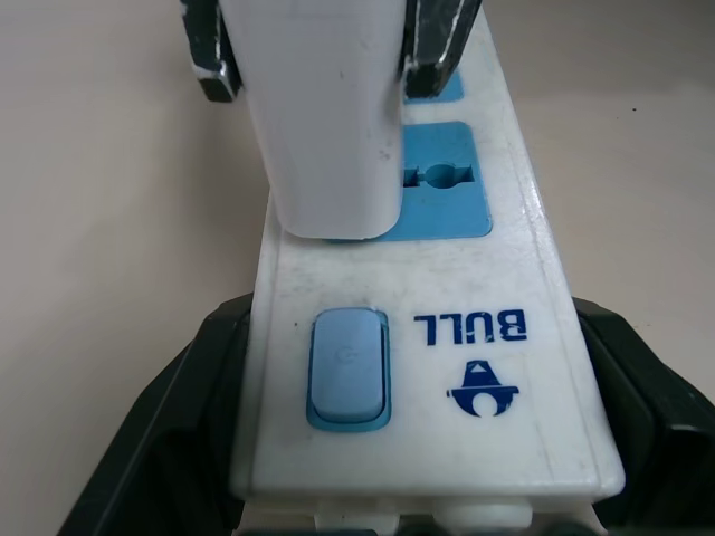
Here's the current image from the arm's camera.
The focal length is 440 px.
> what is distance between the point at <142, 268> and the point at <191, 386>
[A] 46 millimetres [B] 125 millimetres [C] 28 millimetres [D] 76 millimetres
[D] 76 millimetres
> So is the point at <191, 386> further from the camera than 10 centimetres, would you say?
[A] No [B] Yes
[A] No
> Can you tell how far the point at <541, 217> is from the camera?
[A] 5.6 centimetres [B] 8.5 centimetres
[B] 8.5 centimetres
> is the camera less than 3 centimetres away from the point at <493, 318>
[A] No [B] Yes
[A] No
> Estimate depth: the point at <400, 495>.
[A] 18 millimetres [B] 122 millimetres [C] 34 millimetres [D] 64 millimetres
[D] 64 millimetres
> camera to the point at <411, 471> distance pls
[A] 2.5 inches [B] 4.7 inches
[A] 2.5 inches
